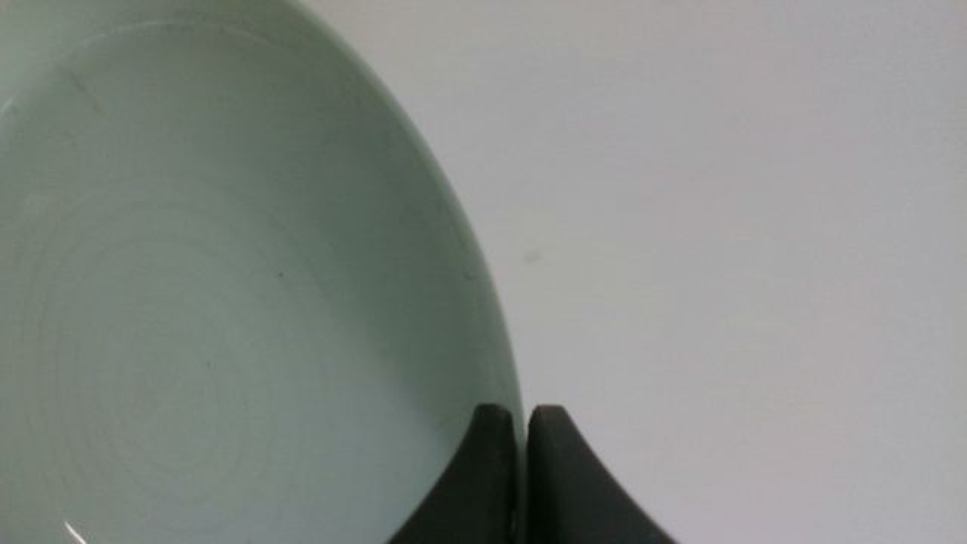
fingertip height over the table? 0.147 m.
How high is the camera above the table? 0.263 m.
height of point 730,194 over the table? 0.000 m.
